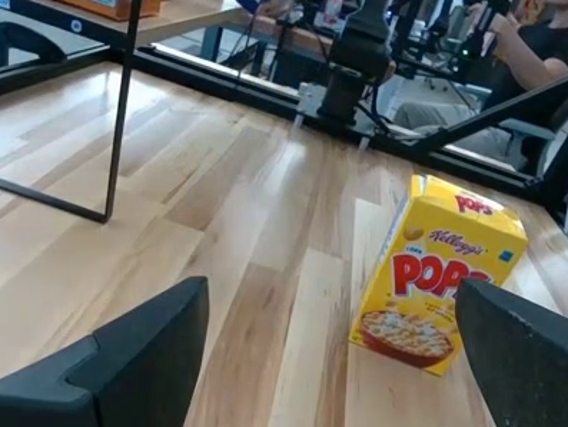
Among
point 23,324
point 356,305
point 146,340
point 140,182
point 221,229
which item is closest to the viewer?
point 146,340

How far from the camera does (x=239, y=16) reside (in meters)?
0.588

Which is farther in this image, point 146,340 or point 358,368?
point 358,368

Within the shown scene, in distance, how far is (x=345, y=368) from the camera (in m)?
0.310

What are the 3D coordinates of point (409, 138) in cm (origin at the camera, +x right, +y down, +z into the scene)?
(20.5, -12.2, 74.8)

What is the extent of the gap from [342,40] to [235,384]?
53.6cm

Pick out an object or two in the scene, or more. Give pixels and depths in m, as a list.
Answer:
- lone yellow box (439, 272): 0.294 m

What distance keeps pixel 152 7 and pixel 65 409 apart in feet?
1.197

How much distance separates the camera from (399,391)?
30.6 centimetres

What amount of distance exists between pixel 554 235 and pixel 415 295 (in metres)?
0.450

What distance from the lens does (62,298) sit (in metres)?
0.293

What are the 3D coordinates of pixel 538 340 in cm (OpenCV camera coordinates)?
(4.2, 2.1, 7.4)

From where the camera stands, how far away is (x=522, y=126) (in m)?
0.715

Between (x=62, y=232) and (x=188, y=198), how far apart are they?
0.406 feet

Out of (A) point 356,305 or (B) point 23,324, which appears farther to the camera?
(A) point 356,305

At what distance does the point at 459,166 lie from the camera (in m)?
0.735

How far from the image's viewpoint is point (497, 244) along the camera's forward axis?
27.6 centimetres

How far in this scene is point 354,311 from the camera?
365mm
